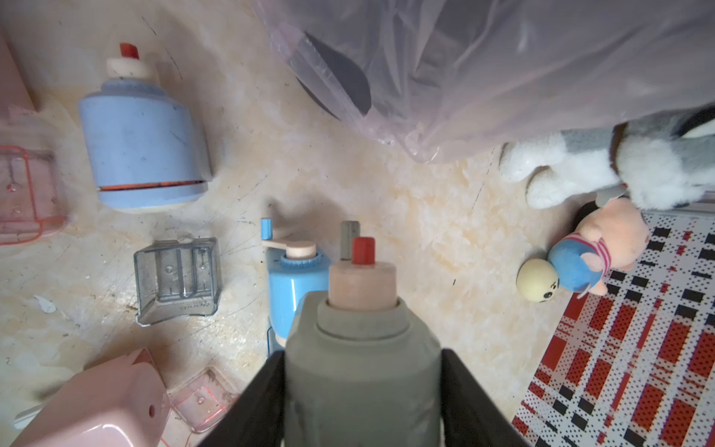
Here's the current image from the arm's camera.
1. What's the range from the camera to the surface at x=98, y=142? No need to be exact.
15 centimeters
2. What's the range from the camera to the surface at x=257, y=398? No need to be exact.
7 centimeters
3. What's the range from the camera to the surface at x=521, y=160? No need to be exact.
36 centimeters
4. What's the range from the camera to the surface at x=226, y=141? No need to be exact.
24 centimeters
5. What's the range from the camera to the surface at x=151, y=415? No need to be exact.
20 centimeters
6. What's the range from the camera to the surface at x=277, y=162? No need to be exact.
26 centimeters
